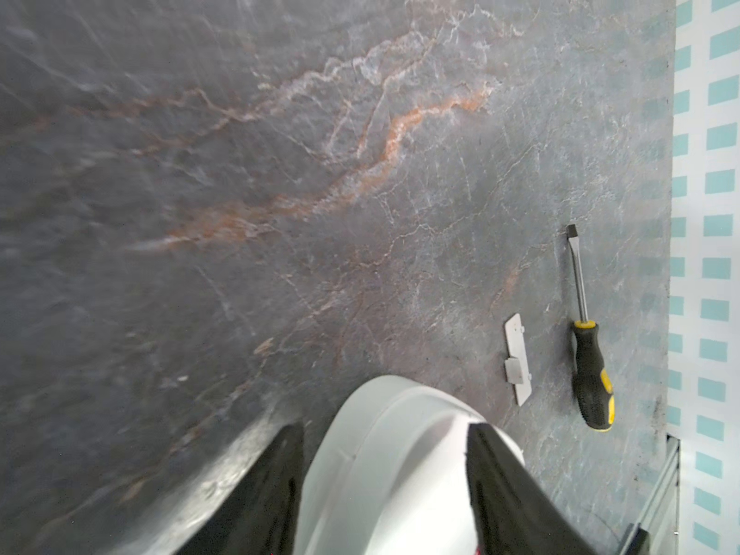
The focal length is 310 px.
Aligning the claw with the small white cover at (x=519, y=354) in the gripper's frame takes 9.0 cm to the right and 4.8 cm down.
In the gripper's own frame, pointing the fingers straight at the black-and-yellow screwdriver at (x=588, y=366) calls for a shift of 16.3 cm to the right and 8.5 cm down.
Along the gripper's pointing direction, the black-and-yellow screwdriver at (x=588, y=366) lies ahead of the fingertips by 12.2 cm.
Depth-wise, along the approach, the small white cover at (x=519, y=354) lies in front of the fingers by 9.3 cm.
